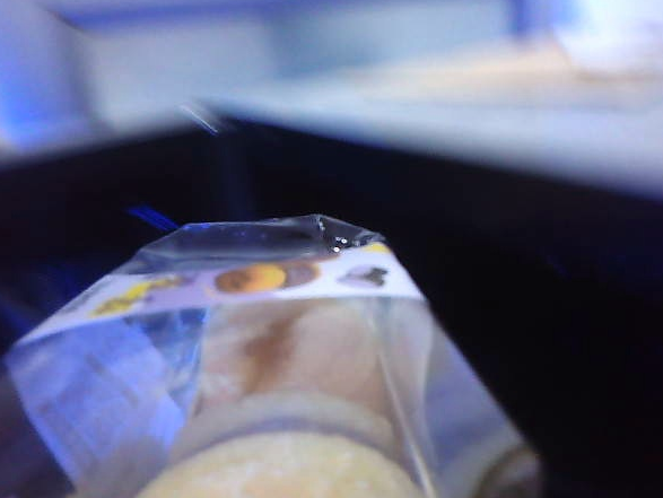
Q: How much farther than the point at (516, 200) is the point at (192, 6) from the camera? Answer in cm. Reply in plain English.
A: Approximately 28.4 cm.
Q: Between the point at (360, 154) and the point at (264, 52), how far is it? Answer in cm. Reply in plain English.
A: I get 34.3 cm.
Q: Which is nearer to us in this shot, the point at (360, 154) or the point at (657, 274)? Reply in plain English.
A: The point at (657, 274), I think.
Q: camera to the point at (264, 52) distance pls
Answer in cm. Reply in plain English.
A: Approximately 48.5 cm.
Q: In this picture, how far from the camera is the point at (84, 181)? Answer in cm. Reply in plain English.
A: Depth: 25.4 cm.
